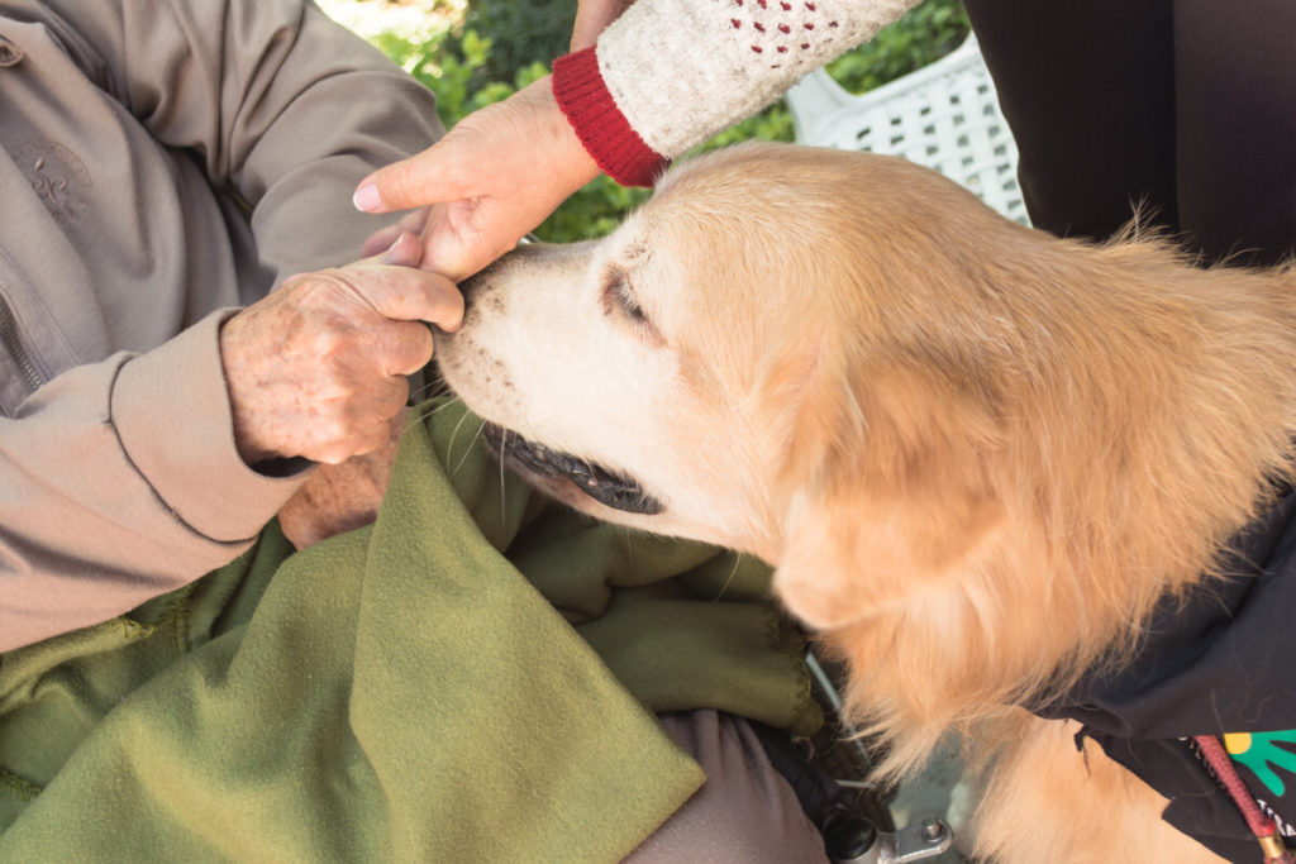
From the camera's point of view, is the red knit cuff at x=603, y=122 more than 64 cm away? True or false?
True
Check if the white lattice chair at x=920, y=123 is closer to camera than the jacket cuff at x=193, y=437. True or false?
False
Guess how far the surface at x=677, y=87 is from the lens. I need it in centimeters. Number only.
93.0
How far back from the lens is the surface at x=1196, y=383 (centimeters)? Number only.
84.0
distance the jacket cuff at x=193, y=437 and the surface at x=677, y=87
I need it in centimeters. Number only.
34.2
